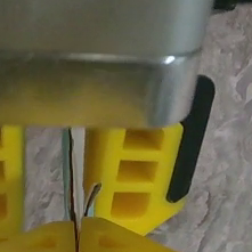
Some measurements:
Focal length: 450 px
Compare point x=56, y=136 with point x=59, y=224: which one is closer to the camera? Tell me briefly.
point x=59, y=224

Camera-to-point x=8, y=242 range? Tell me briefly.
I'd say 80mm.

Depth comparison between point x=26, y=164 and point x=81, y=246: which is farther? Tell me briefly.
I think point x=26, y=164.

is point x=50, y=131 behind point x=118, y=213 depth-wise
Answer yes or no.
yes

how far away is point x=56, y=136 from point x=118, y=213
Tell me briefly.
Roughly 552mm.

